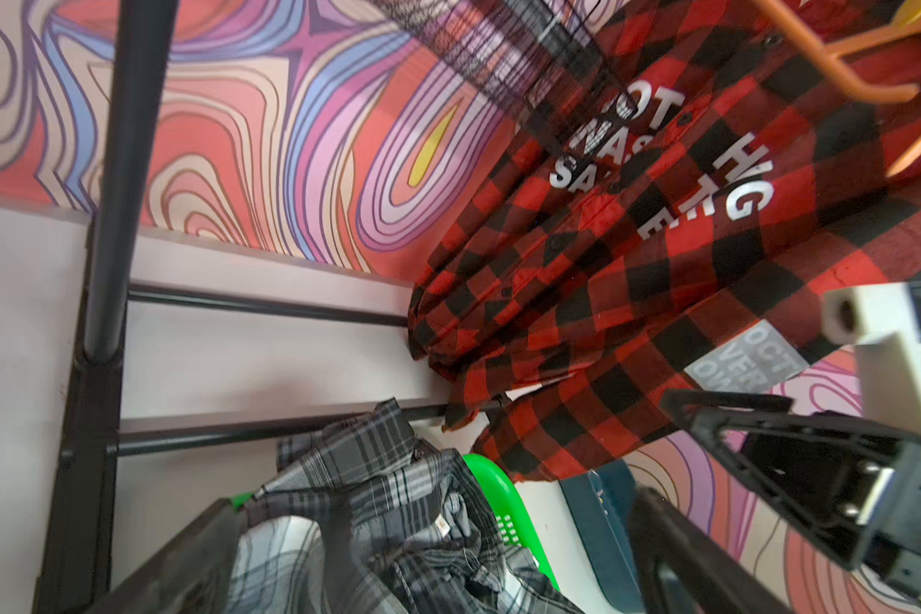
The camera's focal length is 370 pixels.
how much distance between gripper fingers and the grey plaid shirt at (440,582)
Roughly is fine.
3 cm.
